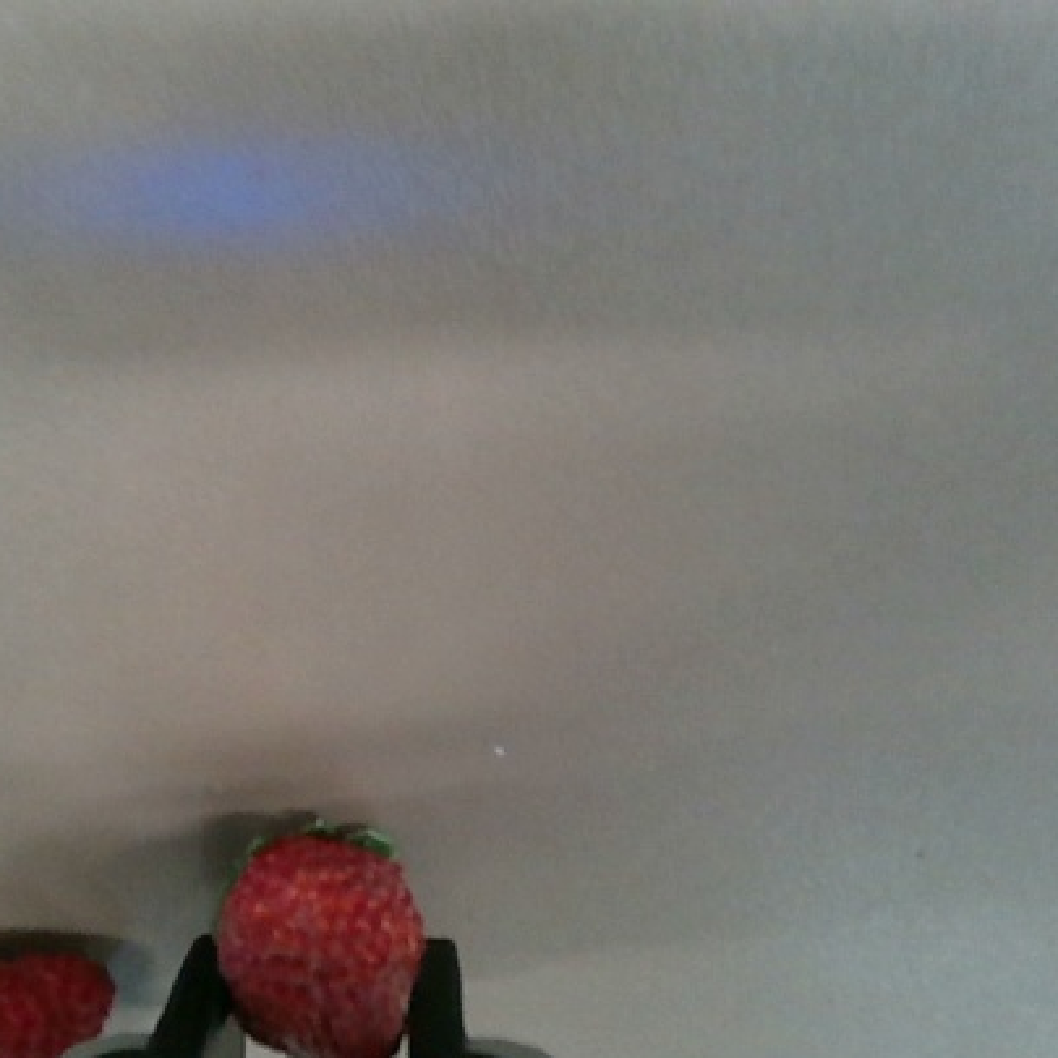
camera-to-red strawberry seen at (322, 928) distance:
5.4 inches
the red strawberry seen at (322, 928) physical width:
1.1 inches
